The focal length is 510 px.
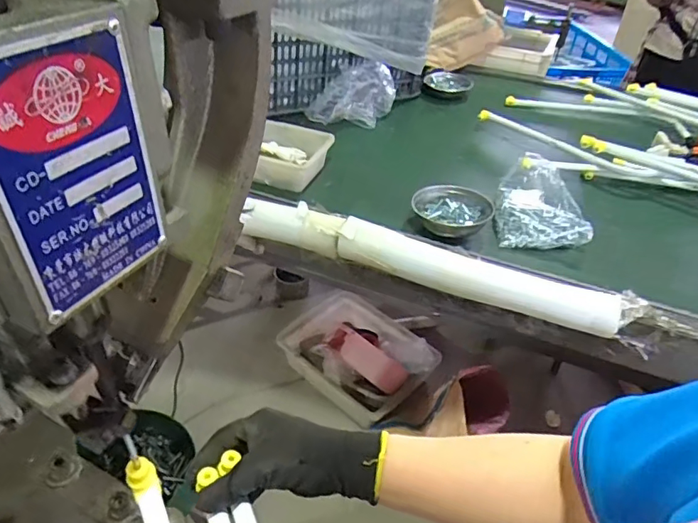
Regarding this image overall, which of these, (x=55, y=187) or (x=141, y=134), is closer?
(x=55, y=187)

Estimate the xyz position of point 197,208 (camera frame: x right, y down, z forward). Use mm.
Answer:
(-90, -31, 303)

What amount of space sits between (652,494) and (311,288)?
6.179 ft

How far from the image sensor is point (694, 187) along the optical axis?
46.98 inches

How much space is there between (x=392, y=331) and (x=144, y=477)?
1.57 metres

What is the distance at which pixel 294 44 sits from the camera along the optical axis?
1.26 m

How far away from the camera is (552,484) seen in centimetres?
36.6

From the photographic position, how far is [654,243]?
106.8 centimetres

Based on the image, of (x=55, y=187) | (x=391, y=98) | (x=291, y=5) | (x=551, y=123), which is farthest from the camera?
(x=551, y=123)

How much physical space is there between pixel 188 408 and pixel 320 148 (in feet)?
3.31

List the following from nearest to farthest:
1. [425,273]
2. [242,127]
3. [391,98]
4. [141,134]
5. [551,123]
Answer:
[141,134]
[242,127]
[425,273]
[391,98]
[551,123]

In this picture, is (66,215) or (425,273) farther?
(425,273)

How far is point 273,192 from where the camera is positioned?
1.06 metres

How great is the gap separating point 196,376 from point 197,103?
1509mm

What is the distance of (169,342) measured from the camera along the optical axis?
1.034 ft

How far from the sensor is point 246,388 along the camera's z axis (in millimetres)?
1728

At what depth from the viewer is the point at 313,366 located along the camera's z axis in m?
1.76

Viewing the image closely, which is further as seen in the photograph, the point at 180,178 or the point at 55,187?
the point at 180,178

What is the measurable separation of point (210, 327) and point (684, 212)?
1420 mm

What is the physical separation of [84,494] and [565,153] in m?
1.21

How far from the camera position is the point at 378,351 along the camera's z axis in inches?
65.17

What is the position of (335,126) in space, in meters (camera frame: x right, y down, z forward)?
(-0.035, -0.356, 1.345)

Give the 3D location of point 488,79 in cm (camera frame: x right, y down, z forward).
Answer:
(48.6, -63.2, 178.0)
